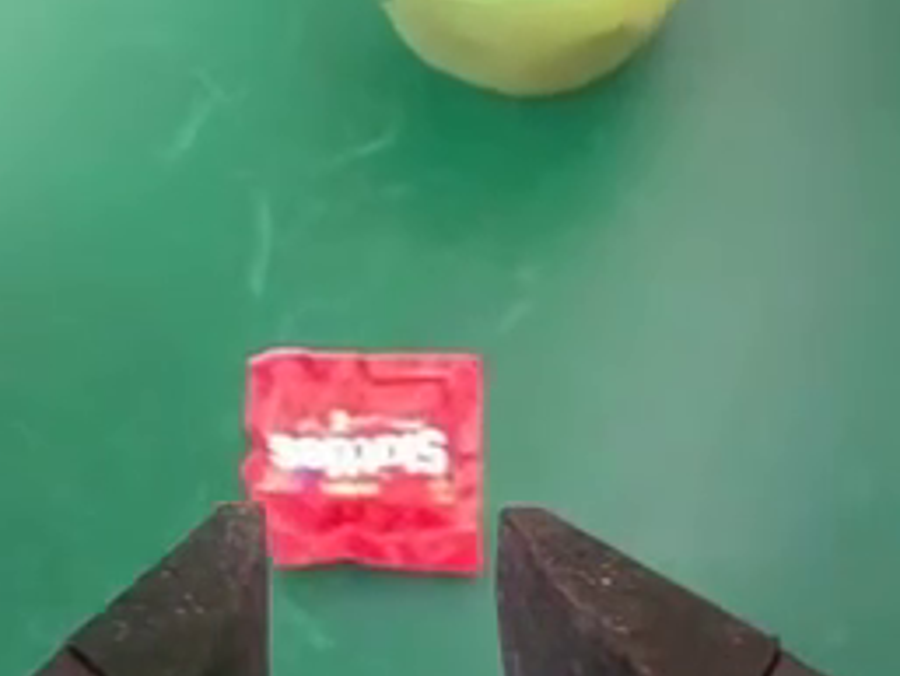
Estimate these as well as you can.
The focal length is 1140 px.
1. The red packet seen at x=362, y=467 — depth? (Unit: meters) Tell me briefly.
Depth: 0.375 m.
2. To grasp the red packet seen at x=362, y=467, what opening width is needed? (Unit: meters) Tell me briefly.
Maybe 0.077 m.
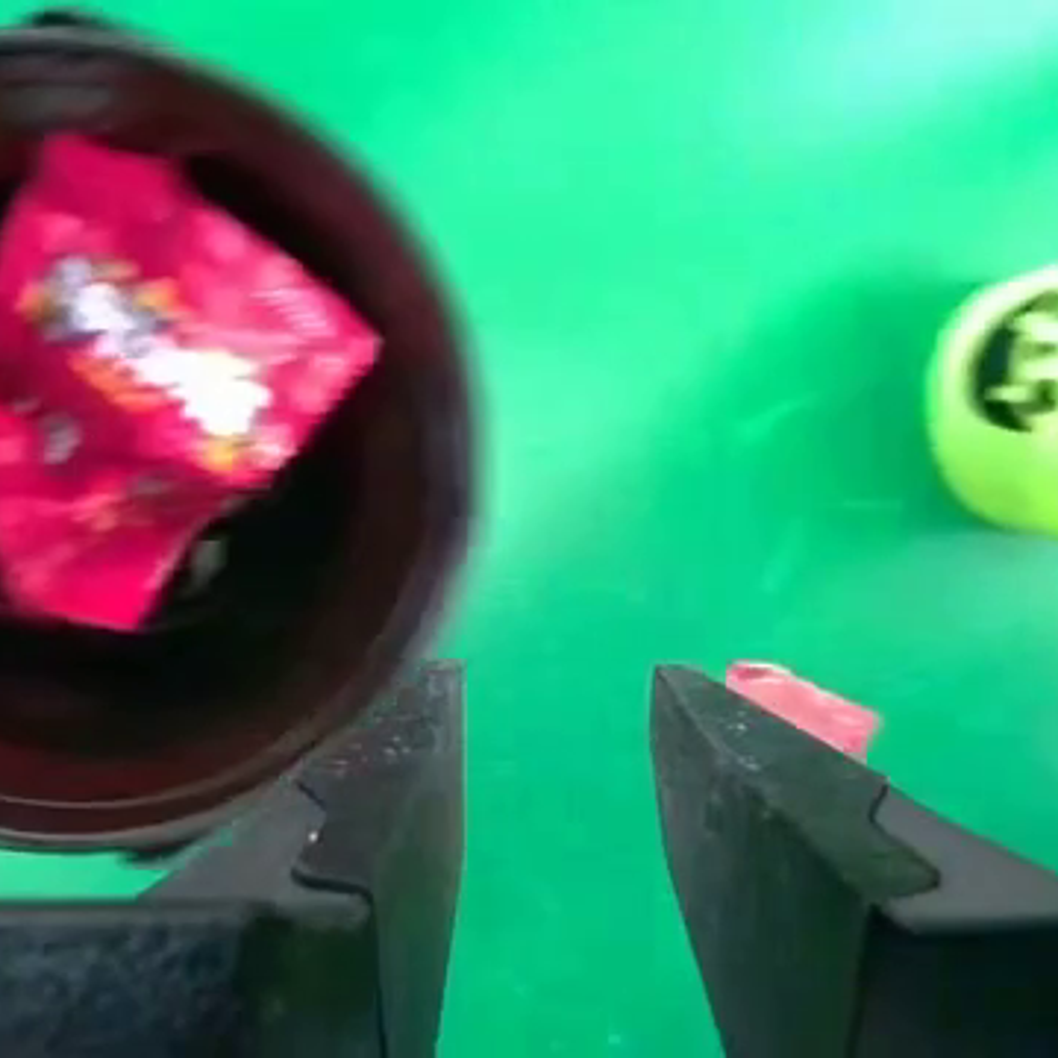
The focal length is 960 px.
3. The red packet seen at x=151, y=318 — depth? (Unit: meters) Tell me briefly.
Depth: 0.221 m.
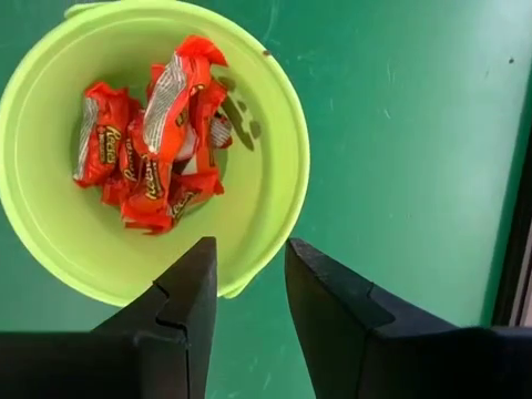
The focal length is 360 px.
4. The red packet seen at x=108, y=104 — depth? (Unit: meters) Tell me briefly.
Depth: 0.224 m.
